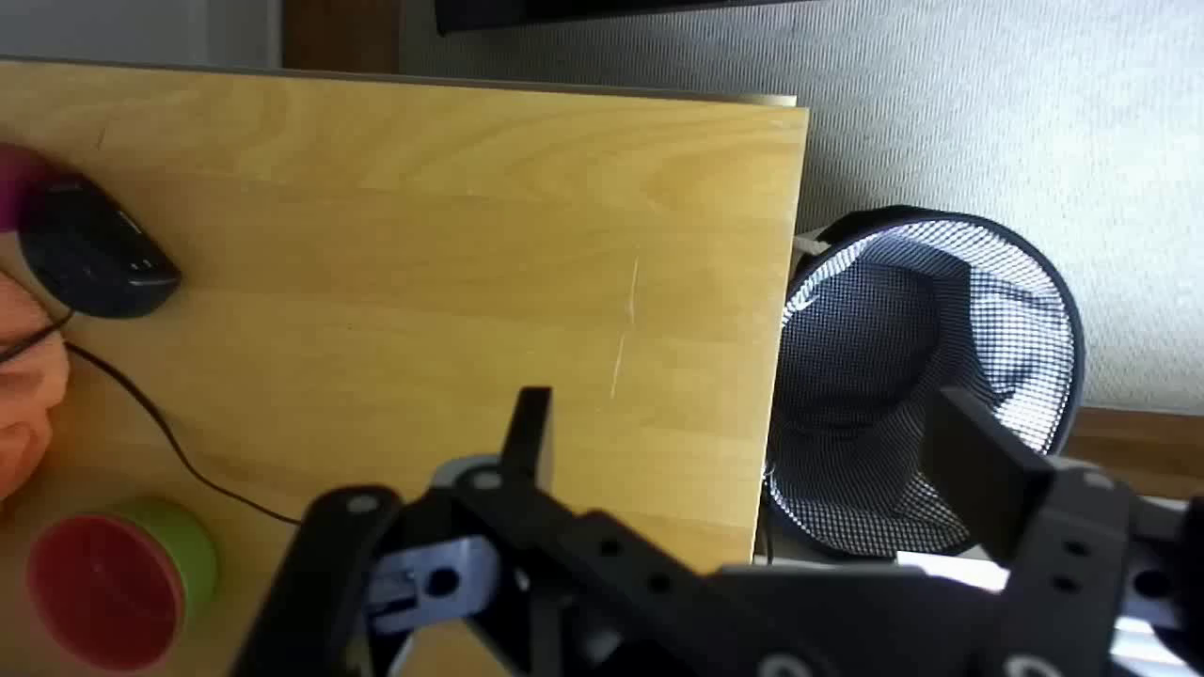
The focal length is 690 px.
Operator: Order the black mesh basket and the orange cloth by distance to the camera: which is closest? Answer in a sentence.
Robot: In this photo, of the black mesh basket and the orange cloth, the one closer to the camera is the orange cloth.
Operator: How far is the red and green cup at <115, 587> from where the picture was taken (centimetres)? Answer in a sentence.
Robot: Measured from the camera, the red and green cup at <115, 587> is 40.1 centimetres away.
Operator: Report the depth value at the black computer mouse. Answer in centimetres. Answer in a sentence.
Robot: The scene depth at the black computer mouse is 35.3 centimetres.
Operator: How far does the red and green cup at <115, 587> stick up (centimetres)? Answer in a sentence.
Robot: In this pose, the height of the red and green cup at <115, 587> is 4.7 centimetres.
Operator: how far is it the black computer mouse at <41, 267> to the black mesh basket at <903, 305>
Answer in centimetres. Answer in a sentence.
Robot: Between the black computer mouse at <41, 267> and the black mesh basket at <903, 305>, the distance is 78.5 centimetres.
